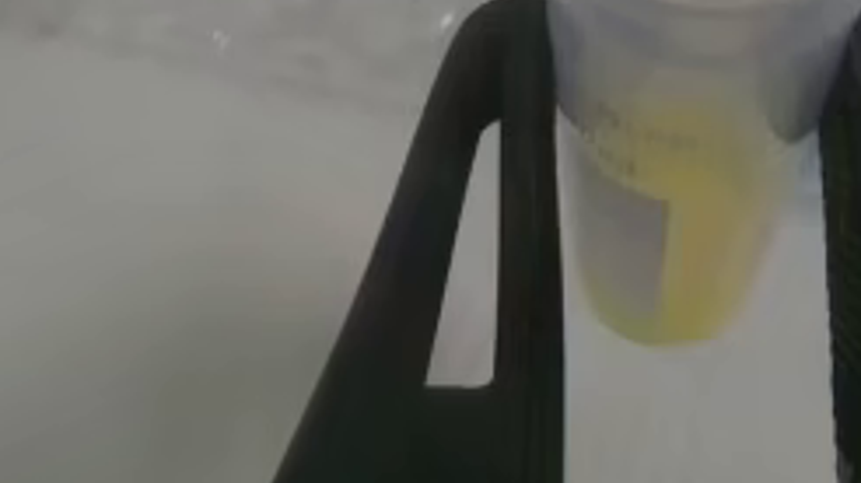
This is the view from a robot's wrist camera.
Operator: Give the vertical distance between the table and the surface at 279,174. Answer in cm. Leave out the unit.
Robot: 0.0
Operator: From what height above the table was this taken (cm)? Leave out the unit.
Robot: 27.6
